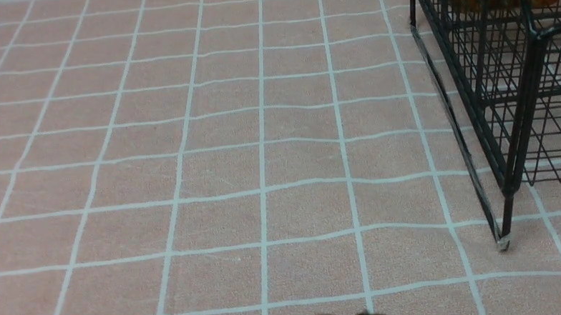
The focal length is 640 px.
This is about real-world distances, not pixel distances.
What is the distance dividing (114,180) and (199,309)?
117mm

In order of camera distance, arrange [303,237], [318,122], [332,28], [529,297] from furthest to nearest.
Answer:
1. [332,28]
2. [318,122]
3. [303,237]
4. [529,297]

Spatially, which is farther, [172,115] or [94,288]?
[172,115]

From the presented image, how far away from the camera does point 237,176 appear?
0.37m

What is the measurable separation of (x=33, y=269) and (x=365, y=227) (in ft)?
0.55

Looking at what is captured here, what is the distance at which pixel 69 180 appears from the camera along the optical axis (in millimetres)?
385

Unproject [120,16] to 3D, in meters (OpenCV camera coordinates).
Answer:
(-0.128, -0.114, 0.547)

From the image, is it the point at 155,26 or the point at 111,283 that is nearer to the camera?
the point at 111,283

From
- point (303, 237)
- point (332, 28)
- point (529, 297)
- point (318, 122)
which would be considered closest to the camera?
point (529, 297)

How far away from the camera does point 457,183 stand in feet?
1.13

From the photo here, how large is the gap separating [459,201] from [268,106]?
0.15 metres

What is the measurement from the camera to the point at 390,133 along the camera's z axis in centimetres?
38.7

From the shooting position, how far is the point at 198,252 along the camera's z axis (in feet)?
1.07

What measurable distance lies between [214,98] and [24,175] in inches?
4.91

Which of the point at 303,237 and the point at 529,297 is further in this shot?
the point at 303,237

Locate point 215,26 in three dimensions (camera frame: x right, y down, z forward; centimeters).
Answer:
(-5.0, -10.1, 51.6)

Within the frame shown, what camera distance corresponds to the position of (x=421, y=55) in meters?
0.45

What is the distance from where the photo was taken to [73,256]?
335 millimetres

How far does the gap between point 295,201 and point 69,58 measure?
9.46 inches

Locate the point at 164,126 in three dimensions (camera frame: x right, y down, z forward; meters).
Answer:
(-0.073, -0.020, 0.420)

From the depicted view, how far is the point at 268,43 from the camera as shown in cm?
48.8

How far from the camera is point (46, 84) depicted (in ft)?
1.55

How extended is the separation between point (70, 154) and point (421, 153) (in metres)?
0.21
